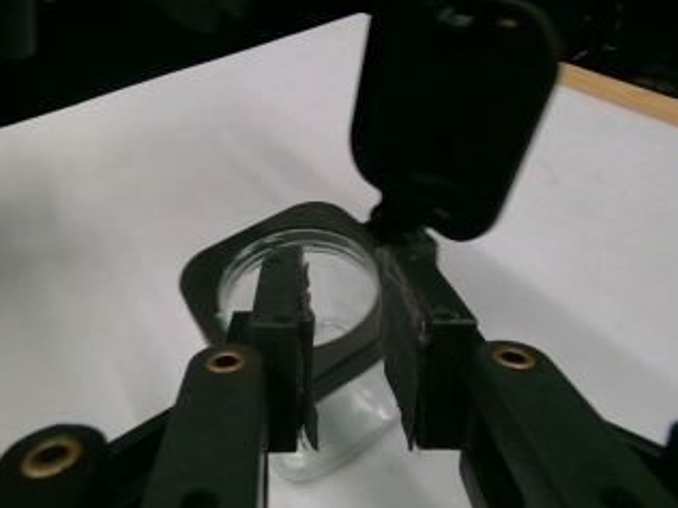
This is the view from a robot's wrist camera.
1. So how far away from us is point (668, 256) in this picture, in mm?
About 278 mm
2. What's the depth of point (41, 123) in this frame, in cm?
About 41 cm
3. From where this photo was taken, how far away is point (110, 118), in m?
About 0.41 m
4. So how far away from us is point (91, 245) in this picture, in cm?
About 30 cm
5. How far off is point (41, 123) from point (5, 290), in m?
About 0.21 m
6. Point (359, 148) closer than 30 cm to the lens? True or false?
True
